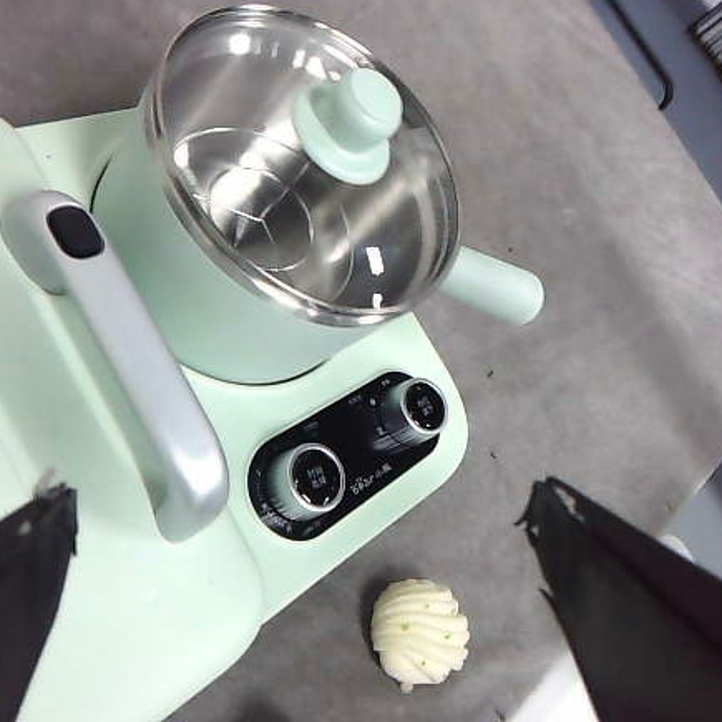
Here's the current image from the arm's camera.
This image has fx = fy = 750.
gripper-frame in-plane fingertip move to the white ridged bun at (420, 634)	Right by 0.059 meters; down by 0.220 meters.
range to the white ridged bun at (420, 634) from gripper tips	0.310 meters.
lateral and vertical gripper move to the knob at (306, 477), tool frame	Left by 0.001 meters; down by 0.116 meters.
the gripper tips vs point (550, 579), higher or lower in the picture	Higher.
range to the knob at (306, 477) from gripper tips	0.227 meters.
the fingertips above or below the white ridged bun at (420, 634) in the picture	Above.
